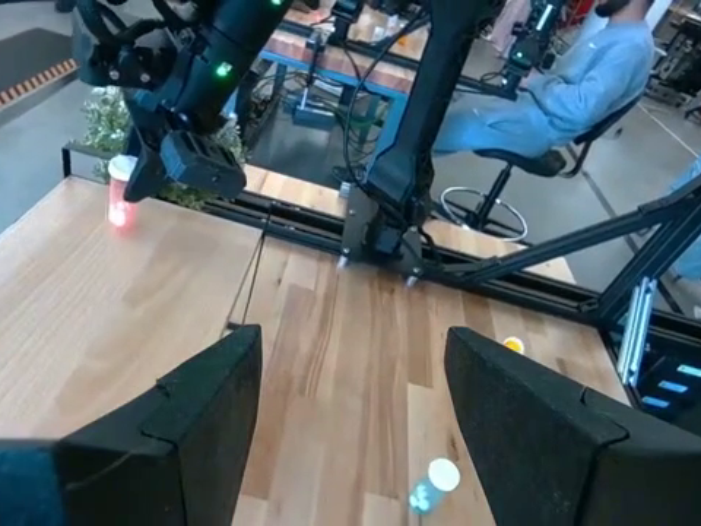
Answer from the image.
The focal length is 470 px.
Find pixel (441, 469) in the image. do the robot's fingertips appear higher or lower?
In the image, the robot's fingertips appear higher than pixel (441, 469).

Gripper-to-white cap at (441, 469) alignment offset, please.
Shift 9.6 cm to the right and 25.4 cm down.

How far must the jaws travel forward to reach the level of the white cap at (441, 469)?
About 23.2 cm, forward only.

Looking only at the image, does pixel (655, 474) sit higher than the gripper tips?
No.

